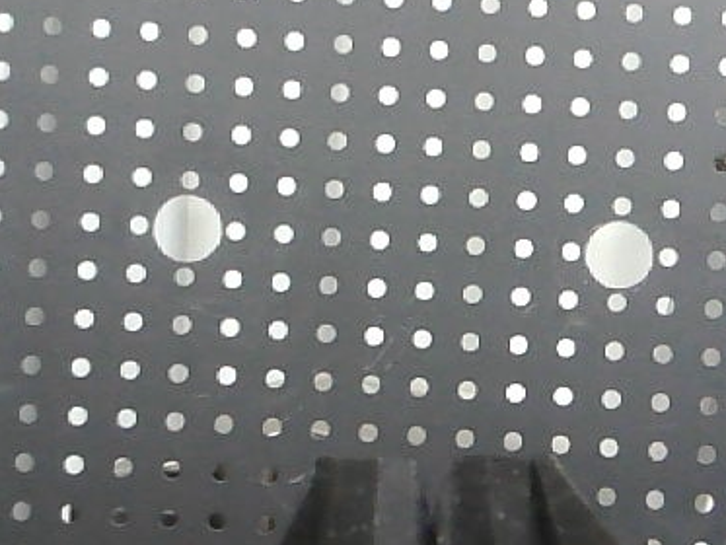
For this image, is the camera closer to the point at [357, 481] or not, when compared with the point at [201, 409]? Return a boolean. Answer: True
20 cm: is the point at [14, 195] farther than that from the camera? Return a boolean. Answer: True
Estimate the distance from the camera to the point at [376, 263]. Roughly is fine. Tell me briefly. Answer: The depth is 32 cm.
How far away does the point at [18, 540] sit from the point where this was shot? Roughly is fine. Tell me briefly. Answer: Close to 33 cm.
What's the camera depth reading for the point at [532, 82]? Roughly is fine. Tell me briefly. Answer: It's roughly 32 cm from the lens.
Estimate, in the real 3D scene, the distance from the point at [201, 409] to the point at [357, 481]. Roughly is fine. Tell me briefly. Answer: Close to 22 cm.
Camera-to-point at [508, 51] range? Roughly is fine. Tell me briefly. Answer: 32 cm or so.
